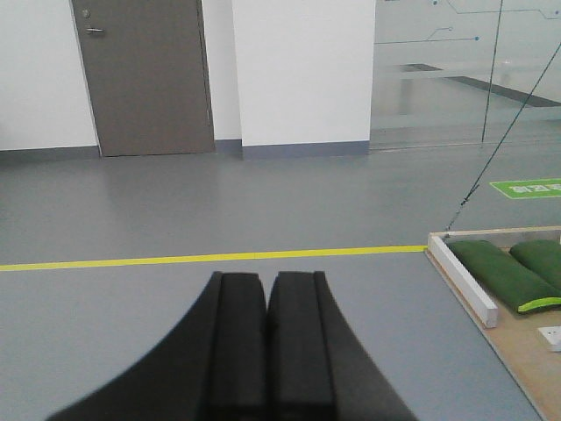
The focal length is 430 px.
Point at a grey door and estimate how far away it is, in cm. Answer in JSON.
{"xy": [145, 74], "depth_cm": 328.8}
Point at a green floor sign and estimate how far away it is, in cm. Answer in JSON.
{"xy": [528, 188], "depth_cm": 253.8}
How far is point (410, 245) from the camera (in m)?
1.974
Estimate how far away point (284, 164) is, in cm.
314.2
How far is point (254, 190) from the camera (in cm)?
268.1
